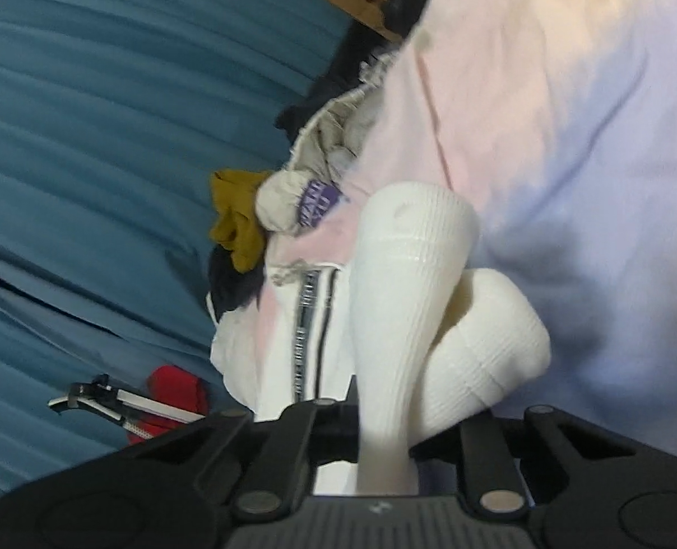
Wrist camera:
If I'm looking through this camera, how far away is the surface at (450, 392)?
Roughly 86 mm

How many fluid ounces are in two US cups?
16 fluid ounces

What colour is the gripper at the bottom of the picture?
Black

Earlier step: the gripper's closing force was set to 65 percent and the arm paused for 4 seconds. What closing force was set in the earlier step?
The closing force was set to 65 percent.

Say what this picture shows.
A robot-style gripper is grasping a white piece of ribbed cloth among a jumble of clothes and fabric.

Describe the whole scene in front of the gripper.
A black gripper is holding a rolled or folded piece of white ribbed fabric above a pile of clothes and cloth. Pale pink and lavender fabric lies to the right, with smaller items in white, mustard, red and black nearby. A large expanse of blue fabric fills the left side.

